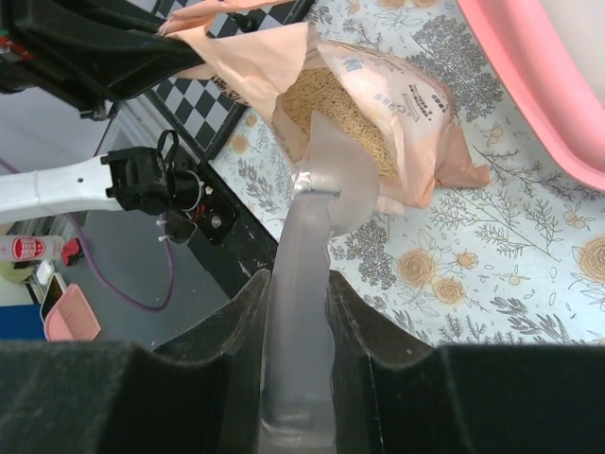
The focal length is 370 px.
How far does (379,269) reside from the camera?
44.0cm

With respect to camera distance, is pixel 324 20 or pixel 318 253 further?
pixel 324 20

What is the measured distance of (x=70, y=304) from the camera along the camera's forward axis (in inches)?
31.73

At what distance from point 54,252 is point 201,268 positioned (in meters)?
0.455

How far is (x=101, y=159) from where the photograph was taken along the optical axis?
48.2 centimetres

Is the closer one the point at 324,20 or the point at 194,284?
the point at 324,20

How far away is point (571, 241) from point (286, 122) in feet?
0.932

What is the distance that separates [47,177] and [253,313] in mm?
486

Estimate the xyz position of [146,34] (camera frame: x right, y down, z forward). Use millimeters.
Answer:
(-105, -132, 247)

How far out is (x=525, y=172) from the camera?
1.186ft

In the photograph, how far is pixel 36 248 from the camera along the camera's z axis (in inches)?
31.51

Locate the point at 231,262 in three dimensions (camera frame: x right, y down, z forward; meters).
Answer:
(-0.110, 0.048, 0.570)

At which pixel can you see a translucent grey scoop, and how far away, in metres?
(317, 189), 0.170 metres

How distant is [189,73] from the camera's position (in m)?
0.290

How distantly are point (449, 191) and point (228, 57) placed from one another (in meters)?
0.270

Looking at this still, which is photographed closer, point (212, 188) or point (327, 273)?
point (327, 273)

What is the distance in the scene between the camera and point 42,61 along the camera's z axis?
0.711ft

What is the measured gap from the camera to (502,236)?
371 millimetres
